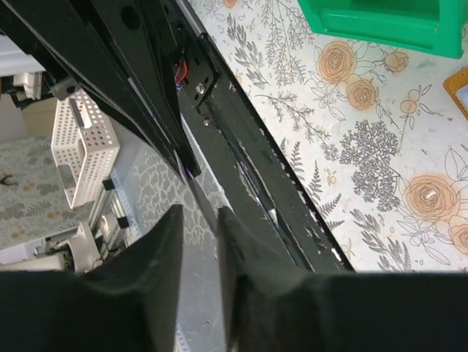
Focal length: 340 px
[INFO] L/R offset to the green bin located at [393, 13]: right 13.6 centimetres
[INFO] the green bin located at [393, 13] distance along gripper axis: 15.5 centimetres
